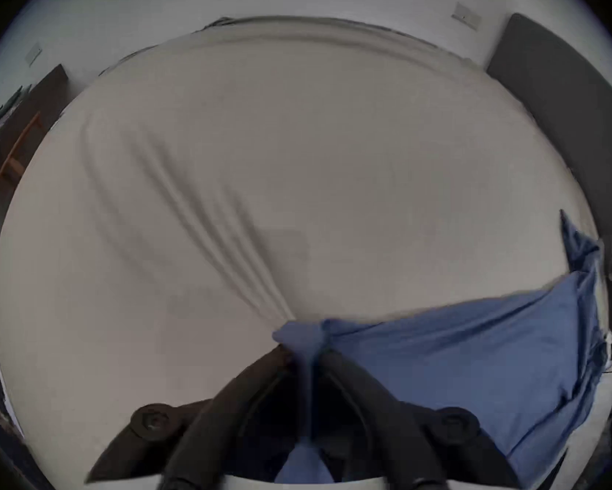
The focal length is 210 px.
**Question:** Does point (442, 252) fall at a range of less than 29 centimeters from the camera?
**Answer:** yes

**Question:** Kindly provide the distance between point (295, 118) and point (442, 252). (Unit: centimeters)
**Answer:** Somewhere around 19.1 centimeters.

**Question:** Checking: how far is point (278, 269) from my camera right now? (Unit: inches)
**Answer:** The camera is 5.3 inches from point (278, 269).

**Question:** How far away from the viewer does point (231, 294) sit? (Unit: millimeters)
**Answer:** Its depth is about 127 millimeters.

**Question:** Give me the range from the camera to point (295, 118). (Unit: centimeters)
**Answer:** It's roughly 19.4 centimeters from the lens.

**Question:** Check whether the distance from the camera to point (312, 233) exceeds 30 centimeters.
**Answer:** no

